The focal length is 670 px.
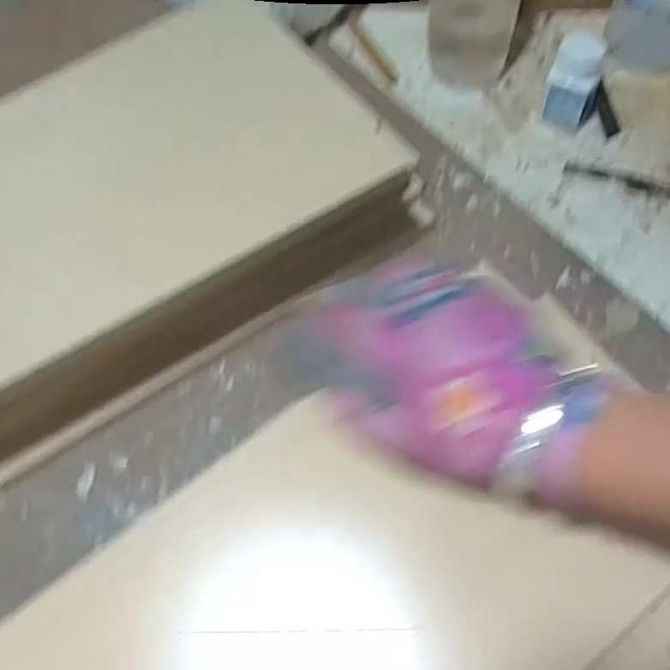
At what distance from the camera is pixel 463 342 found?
1.031 ft

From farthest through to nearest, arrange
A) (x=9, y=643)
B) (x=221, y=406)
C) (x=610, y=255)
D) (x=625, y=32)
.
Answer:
1. (x=625, y=32)
2. (x=610, y=255)
3. (x=221, y=406)
4. (x=9, y=643)

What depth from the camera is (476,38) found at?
0.594 metres

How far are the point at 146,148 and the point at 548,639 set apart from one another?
0.436 meters

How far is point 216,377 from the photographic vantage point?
1.591 feet

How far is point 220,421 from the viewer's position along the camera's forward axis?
1.532 feet

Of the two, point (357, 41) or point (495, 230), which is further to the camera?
point (357, 41)

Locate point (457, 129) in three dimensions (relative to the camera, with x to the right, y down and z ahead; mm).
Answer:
(111, -186, 606)

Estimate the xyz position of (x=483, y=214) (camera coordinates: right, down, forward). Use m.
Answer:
(0.120, -0.097, 0.539)

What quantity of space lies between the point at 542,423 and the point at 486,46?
42.9cm

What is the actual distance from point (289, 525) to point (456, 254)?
0.827 ft

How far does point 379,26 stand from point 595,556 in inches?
21.45

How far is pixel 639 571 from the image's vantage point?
13.73 inches

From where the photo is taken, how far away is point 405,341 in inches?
12.86

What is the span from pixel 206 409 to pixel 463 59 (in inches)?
15.41

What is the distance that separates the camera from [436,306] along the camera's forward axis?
1.063 ft

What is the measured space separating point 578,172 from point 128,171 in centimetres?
37.1

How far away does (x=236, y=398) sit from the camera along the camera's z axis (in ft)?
1.560

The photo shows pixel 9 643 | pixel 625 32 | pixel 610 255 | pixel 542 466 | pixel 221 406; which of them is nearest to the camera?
pixel 542 466

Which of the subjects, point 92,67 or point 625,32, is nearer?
point 92,67

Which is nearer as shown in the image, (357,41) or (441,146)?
(441,146)

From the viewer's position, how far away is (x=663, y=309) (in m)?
0.501

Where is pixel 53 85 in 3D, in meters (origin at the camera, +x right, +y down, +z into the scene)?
(-0.206, -0.183, 0.489)
